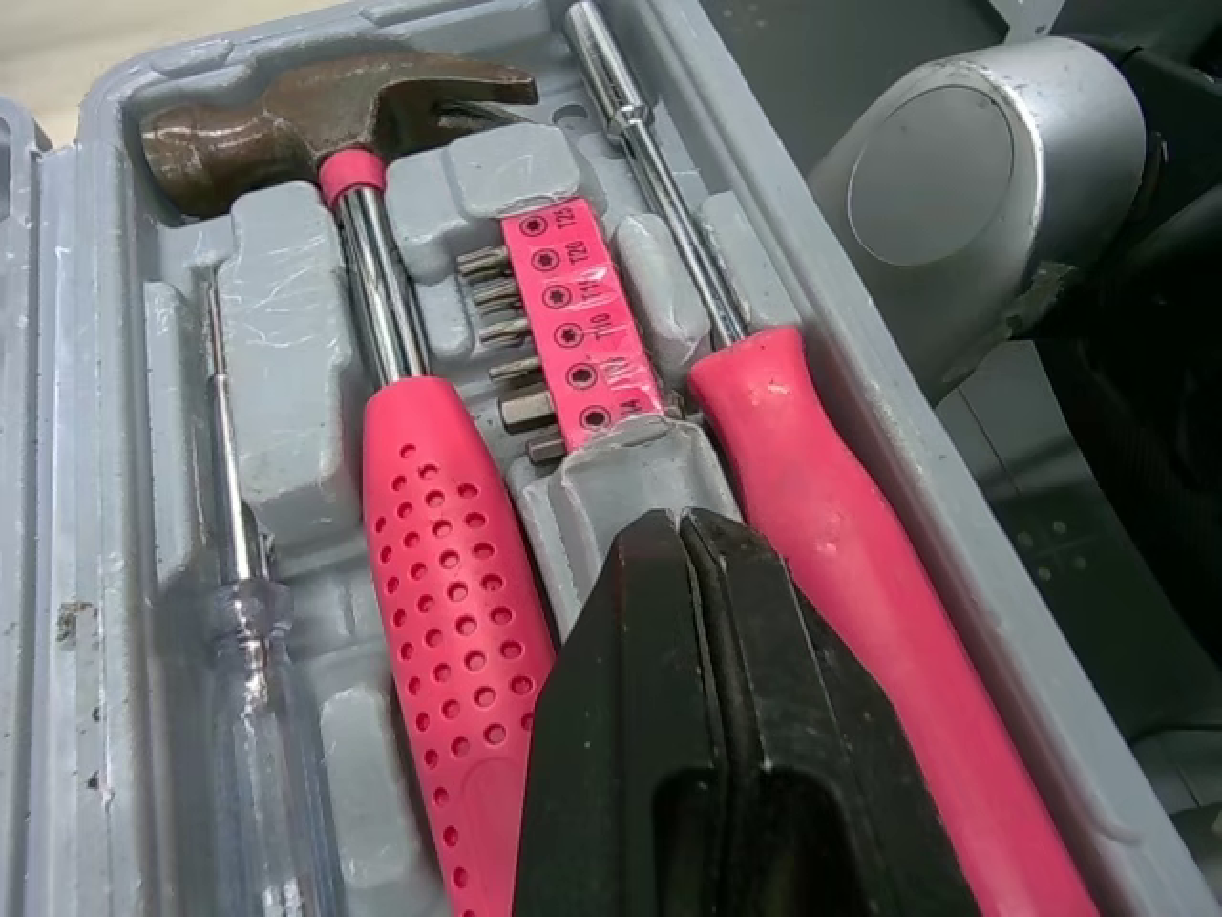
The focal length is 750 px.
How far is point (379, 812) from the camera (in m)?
0.094
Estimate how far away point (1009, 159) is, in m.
0.221
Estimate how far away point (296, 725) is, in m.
0.098
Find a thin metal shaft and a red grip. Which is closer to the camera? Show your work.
Thin metal shaft: pixel (384, 300), depth ~ 12.1 cm
Red grip: pixel (468, 640), depth ~ 9.6 cm
Depths: 9.6 < 12.1
Closer to the camera: red grip
